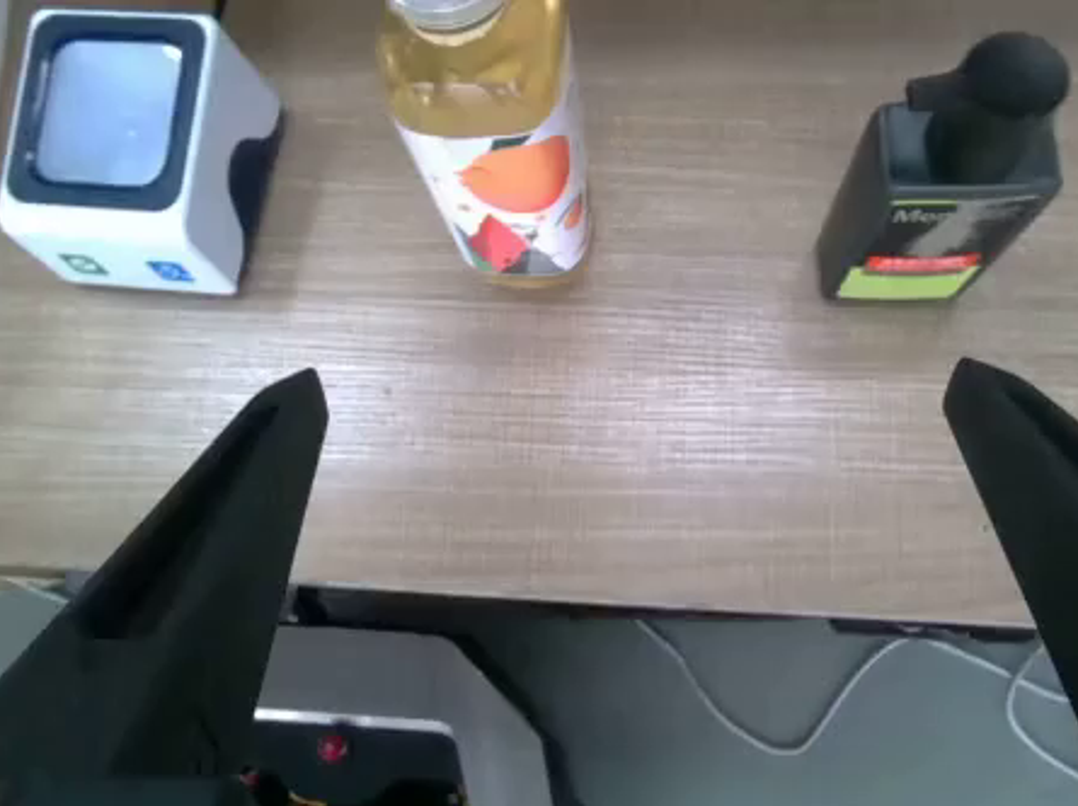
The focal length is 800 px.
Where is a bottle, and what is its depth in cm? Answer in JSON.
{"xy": [476, 52], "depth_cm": 24.1}
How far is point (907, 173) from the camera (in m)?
0.274
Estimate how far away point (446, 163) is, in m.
0.276
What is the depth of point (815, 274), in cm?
38.0
